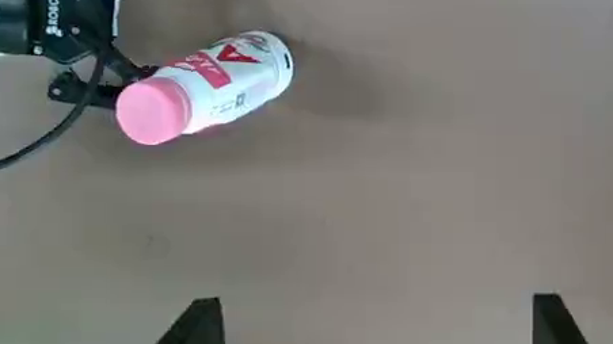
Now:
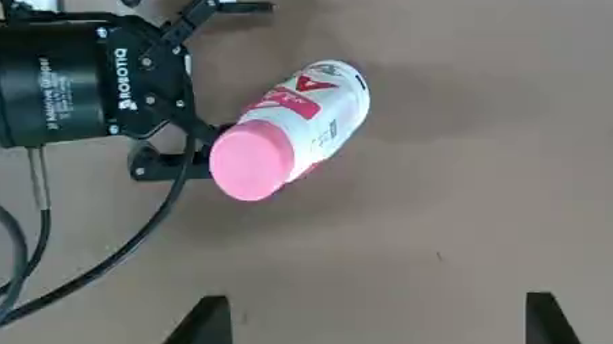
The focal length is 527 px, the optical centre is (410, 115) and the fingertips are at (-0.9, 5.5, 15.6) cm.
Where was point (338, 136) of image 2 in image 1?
[244, 105]
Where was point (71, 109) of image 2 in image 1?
out of view
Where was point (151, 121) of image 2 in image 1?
[74, 49]
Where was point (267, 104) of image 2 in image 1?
[184, 66]
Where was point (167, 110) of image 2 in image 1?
[91, 42]
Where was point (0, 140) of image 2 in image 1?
out of view
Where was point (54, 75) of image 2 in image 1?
out of view
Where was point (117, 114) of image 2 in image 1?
[42, 37]
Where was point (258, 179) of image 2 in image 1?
[155, 128]
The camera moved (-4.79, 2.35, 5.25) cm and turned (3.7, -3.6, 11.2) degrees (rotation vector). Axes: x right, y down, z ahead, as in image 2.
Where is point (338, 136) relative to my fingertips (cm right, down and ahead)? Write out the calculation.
Same point in image 1: (244, 105)
Lens distortion: small
With the camera's turn undone = (244, 105) rotated by (-3.7, 3.6, -11.2) degrees = (284, 168)
Disparity in x = 284 - 338 = -54 px
Pixels from centre = 284 - 410 = -126 px
Depth = (focal length × move right - pixels from centre × move ahead) / disparity = (527 × (-4.79) - (-126) × 5.25) / (-54) = (-2524.33 - (-661.5)) / (-54) = -1862.83 / (-54) = 34.5 cm
Right of the camera = (x - centre x) × depth / focal length = (338 - 410) × 34.5 / 527 = -4.7 cm
Down from the camera = (y - centre y) × depth / focal length = (136 - 115) × 34.5 / 527 = 1.4 cm
From the fingertips = (right, down, depth) - fingertips = (-4.7, 1.4, 34.5) - (-0.9, 5.5, 15.6) = (-3.8, -4.1, 18.9) cm
Would the fingertips close on that exact spot? no
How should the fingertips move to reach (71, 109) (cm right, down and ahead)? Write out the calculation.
Same point in image 1: out of view, so can't triangulate
Estimated depth ≈ 29.8 cm
Right of the camera ≈ -19.4 cm
Down from the camera ≈ -0.4 cm
From the fingertips = (right, down, depth) - fingertips = (-19.4, -0.4, 29.8) - (-0.9, 5.5, 15.6) = (-18.5, -5.9, 14.2) cm
Would the fingertips close on that exact spot? no
